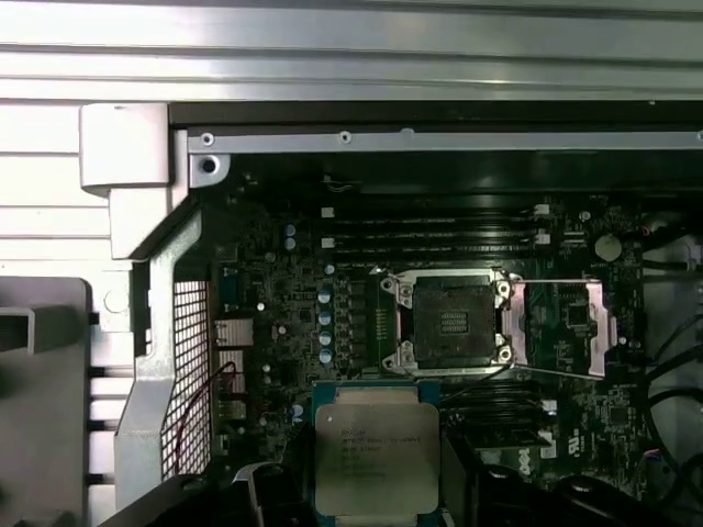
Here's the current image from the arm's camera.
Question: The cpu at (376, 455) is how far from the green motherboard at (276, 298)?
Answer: 17.4 cm.

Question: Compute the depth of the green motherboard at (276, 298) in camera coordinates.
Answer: 30.6 cm.

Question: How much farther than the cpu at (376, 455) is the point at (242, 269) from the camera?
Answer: 15.7 cm.

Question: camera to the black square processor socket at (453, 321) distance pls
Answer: 30.9 cm.

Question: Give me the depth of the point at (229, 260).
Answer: 27.9 cm.

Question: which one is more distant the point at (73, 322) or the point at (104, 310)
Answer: The point at (73, 322).

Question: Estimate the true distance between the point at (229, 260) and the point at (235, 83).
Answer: 14.2 cm.

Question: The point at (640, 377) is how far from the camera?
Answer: 31.6 cm.

